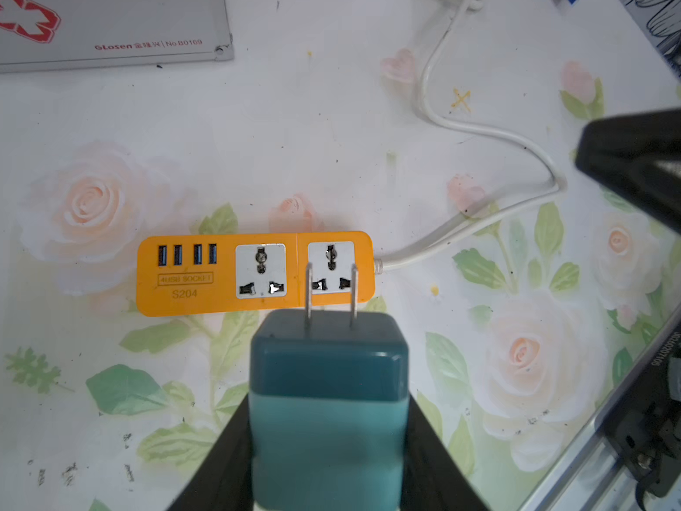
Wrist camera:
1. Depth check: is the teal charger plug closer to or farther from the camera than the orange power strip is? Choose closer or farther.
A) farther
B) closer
B
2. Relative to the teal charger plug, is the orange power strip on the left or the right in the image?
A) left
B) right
A
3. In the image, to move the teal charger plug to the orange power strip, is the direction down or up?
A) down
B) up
B
